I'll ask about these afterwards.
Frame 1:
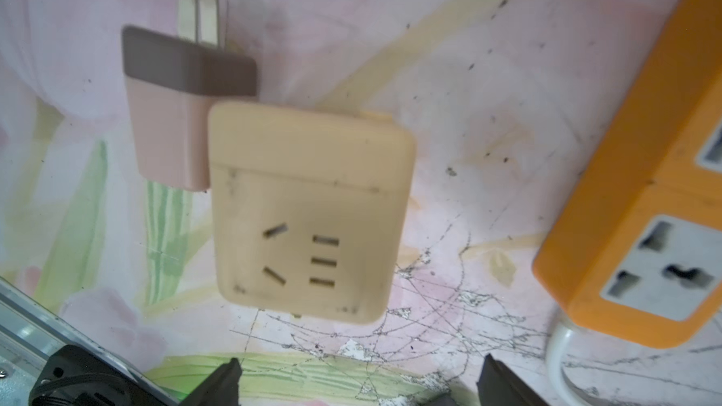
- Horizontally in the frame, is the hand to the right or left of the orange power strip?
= left
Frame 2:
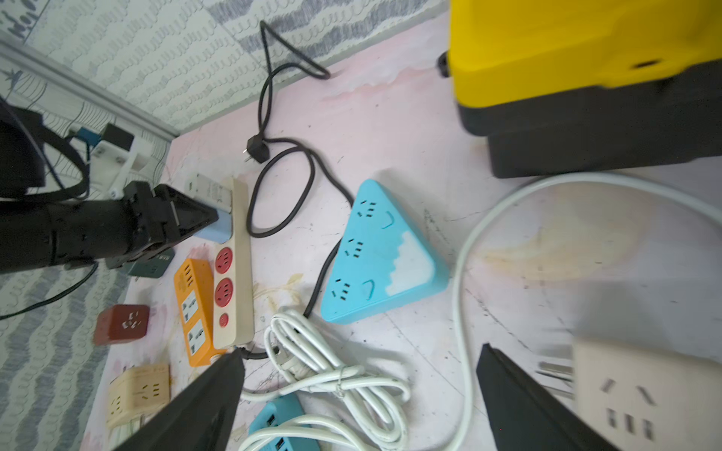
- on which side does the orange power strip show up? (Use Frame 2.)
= left
